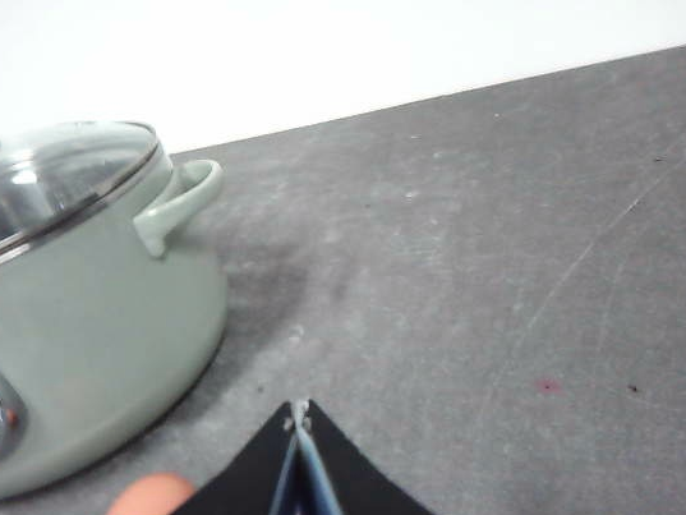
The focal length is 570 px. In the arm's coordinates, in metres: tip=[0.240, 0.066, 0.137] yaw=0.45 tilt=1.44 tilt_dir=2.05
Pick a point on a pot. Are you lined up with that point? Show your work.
Pot: pixel (54, 306)
Going straight down, the gripper lands: below the image
Offset right in the image ≈ -0.123 m
Offset up in the image ≈ 0.135 m
Image right, in the arm's axes = (cos(yaw), sin(yaw)) = (cos(0.45), sin(0.45)) = (0.900, 0.435)
Image up, in the arm's axes = (-sin(yaw), cos(yaw)) = (-0.435, 0.900)
Move = offset right · image right + offset up · image up = -0.123 · (0.900, 0.435) + 0.135 · (-0.435, 0.900) = (-0.169, 0.068) m
Goal = tip + move = (0.240, 0.066) + (-0.169, 0.068) = (0.071, 0.134) m
Distance to move = √((-0.169)² + 0.068²) = 0.182 m
Lined up (within 0.02 m)? 0.182 ≥ 0.02, so no
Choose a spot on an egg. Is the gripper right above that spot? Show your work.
Egg: pixel (156, 495)
Going straight down, the gripper lands: below the image
Offset right in the image ≈ -0.086 m
Offset up in the image ≈ 0.078 m
Image right, in the arm's axes = (cos(yaw), sin(yaw)) = (cos(0.45), sin(0.45)) = (0.900, 0.435)
Image up, in the arm's axes = (-sin(yaw), cos(yaw)) = (-0.435, 0.900)
Move = offset right · image right + offset up · image up = -0.086 · (0.900, 0.435) + 0.078 · (-0.435, 0.900) = (-0.111, 0.033) m
Goal = tip + move = (0.240, 0.066) + (-0.111, 0.033) = (0.129, 0.099) m
Distance to move = √((-0.111)² + 0.033²) = 0.116 m
Lined up (within 0.02 m)? 0.116 ≥ 0.02, so no
